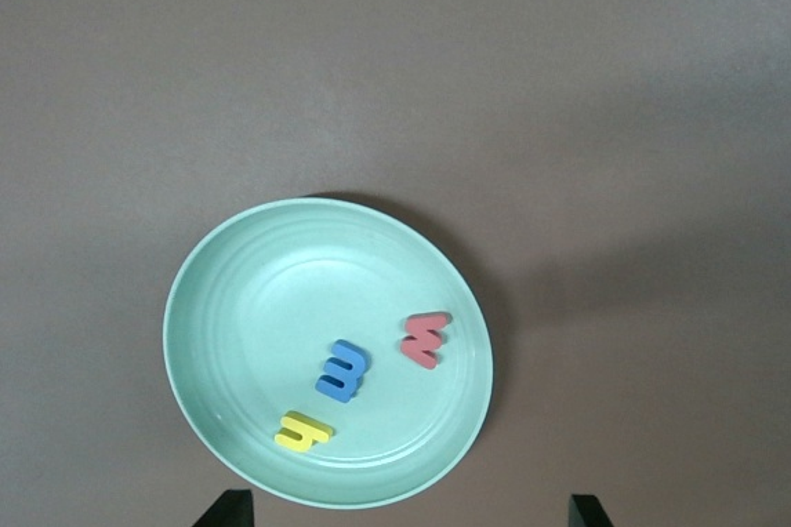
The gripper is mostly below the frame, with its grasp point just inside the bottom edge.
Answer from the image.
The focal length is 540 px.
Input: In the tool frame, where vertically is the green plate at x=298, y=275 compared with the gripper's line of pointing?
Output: 74 mm up.
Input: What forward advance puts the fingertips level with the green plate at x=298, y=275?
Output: About 167 mm.
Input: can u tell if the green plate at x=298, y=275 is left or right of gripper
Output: Left.
